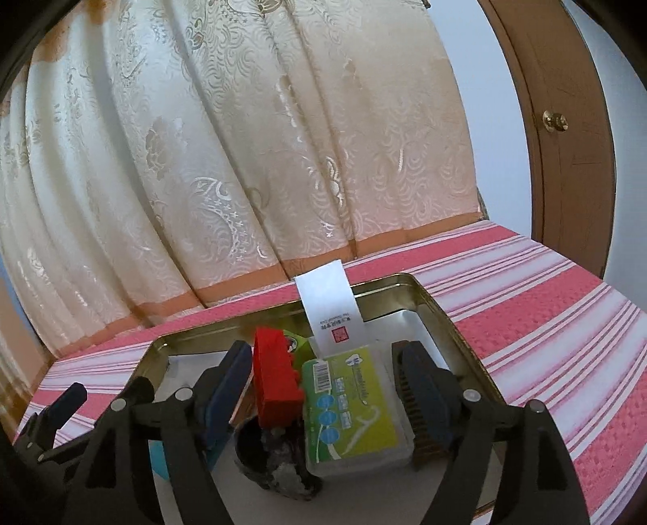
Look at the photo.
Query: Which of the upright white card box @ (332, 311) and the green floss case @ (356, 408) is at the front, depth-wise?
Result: the green floss case
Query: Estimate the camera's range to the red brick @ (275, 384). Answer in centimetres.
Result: about 12.5 centimeters
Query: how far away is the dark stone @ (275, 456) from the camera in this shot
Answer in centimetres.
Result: about 11.3 centimeters
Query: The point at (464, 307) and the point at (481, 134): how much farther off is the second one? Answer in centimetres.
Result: about 14.7 centimeters
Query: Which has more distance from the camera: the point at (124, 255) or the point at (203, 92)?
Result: the point at (124, 255)
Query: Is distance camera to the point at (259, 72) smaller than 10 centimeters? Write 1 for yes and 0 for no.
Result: 0
